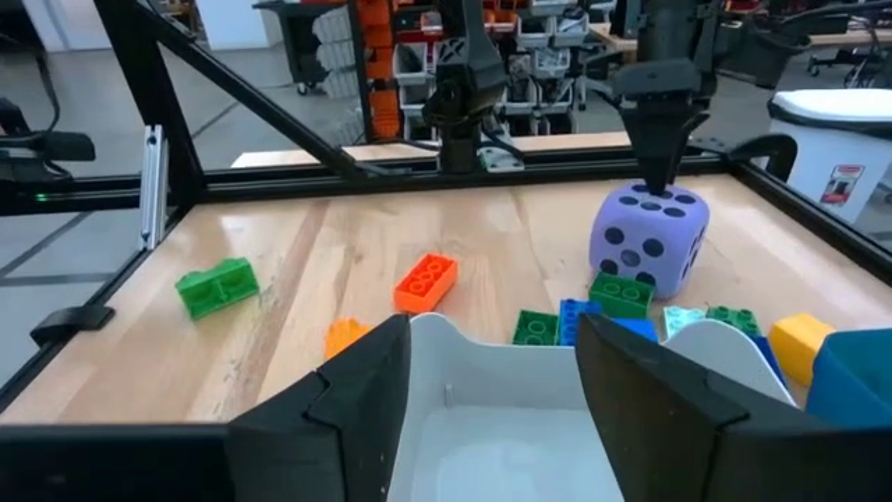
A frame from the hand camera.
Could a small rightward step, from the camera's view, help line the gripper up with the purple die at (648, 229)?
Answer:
yes
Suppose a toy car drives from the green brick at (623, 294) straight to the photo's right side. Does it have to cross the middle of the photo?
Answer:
no
